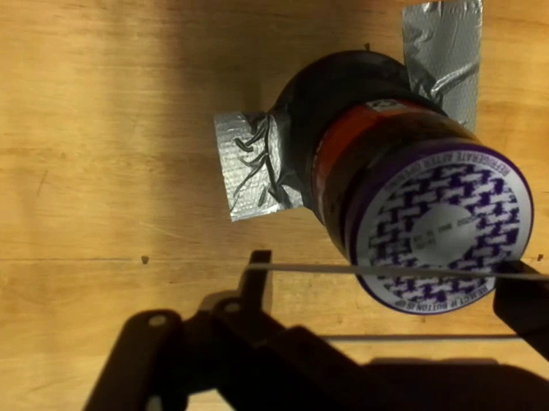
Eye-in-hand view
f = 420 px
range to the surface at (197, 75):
24.3 cm.
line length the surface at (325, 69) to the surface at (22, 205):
19.9 cm.
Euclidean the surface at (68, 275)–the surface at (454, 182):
25.3 cm.
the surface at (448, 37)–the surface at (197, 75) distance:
15.0 cm.
